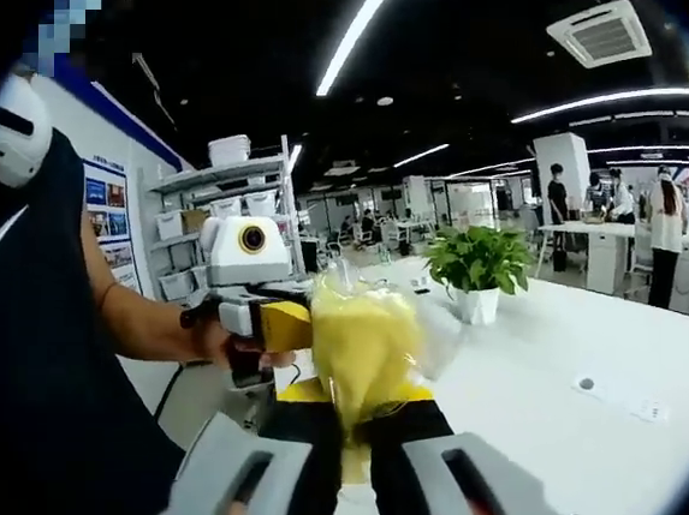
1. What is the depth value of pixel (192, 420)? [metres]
1.38 m
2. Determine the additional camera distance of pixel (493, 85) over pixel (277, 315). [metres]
2.22 m
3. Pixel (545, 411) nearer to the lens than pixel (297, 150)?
Yes
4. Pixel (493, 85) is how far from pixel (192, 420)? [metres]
4.82 m
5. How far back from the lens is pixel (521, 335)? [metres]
0.59 m
